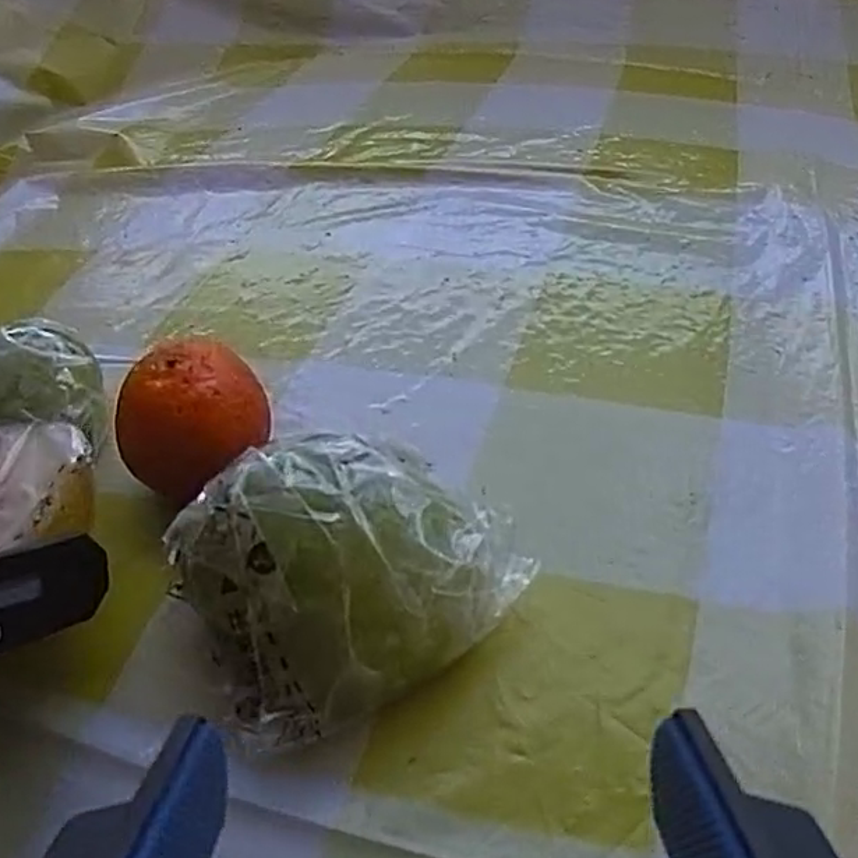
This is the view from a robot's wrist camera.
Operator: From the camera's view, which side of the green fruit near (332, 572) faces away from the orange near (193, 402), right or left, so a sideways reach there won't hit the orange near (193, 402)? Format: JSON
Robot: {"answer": "right"}
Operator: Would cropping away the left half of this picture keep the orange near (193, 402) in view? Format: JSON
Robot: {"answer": "no"}
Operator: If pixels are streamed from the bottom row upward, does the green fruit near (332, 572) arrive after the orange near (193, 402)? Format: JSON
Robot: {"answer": "no"}
